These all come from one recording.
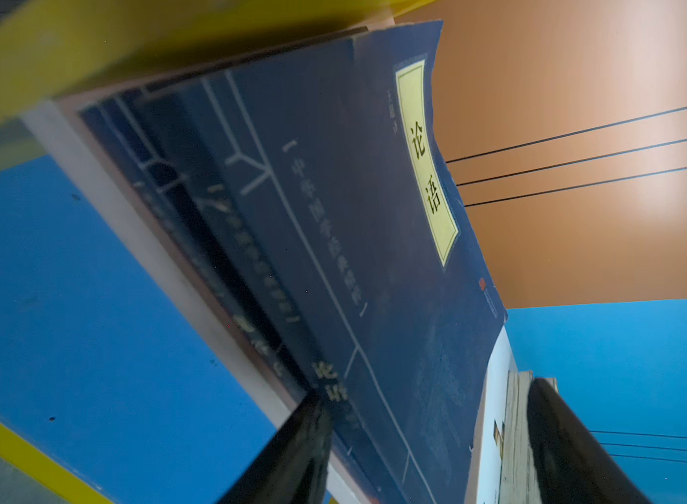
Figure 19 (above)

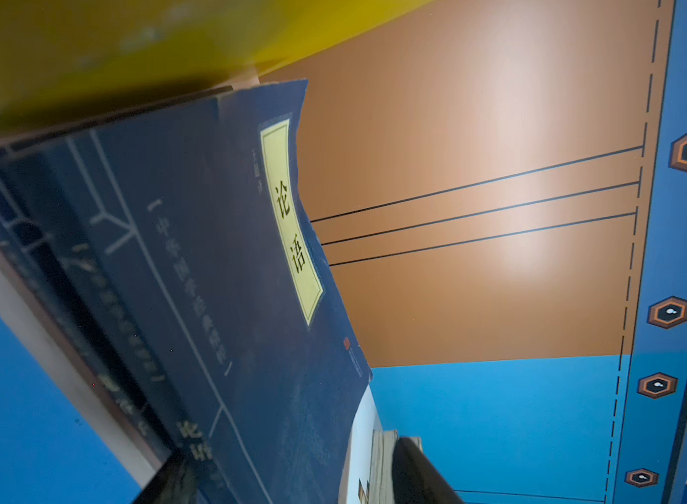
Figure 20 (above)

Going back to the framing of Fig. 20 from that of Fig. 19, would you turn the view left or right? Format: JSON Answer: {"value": "right"}
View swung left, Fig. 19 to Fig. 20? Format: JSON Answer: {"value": "no"}
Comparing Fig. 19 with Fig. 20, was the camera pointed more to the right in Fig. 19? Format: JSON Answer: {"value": "no"}
